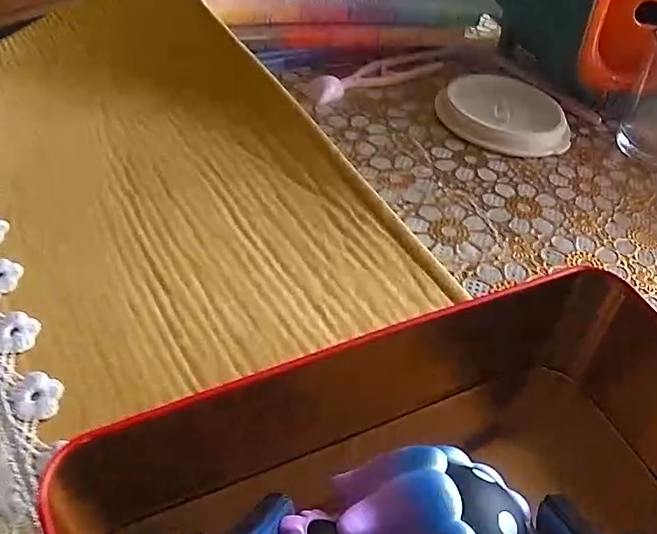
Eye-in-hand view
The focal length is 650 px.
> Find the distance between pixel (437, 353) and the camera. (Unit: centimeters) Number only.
19.0
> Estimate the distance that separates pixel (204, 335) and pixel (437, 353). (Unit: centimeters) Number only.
10.0
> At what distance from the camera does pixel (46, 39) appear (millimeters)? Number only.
411
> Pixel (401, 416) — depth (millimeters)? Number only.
215
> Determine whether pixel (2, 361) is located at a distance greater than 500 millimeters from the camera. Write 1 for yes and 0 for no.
0
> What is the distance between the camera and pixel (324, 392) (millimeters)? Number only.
177
